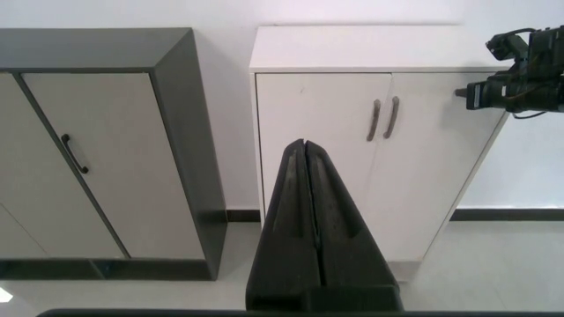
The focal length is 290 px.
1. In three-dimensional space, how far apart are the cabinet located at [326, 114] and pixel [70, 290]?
95.6 cm
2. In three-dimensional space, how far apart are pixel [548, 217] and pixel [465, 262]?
42.5 cm
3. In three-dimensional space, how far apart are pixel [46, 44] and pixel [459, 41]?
80.3 cm
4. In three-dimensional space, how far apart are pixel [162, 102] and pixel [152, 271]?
63.2 cm
